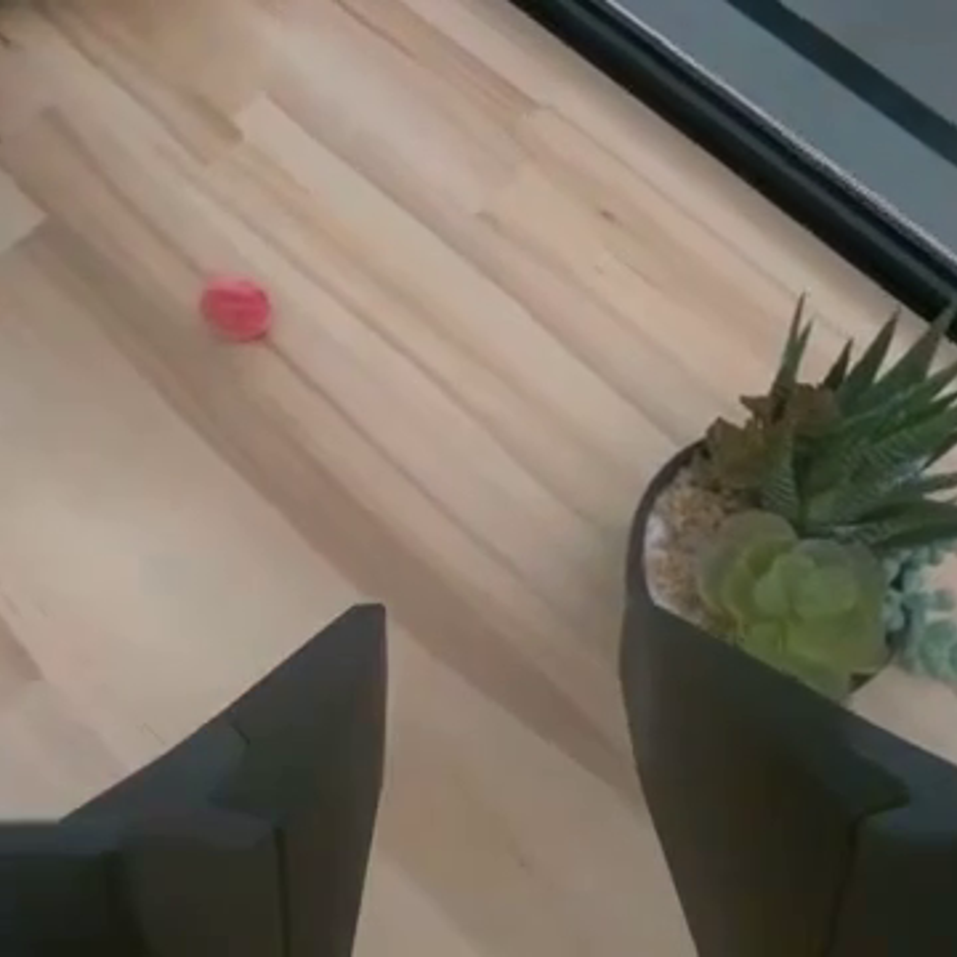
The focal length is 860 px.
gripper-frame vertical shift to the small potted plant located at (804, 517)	down by 2.2 inches
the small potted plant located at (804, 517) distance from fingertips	8.3 inches
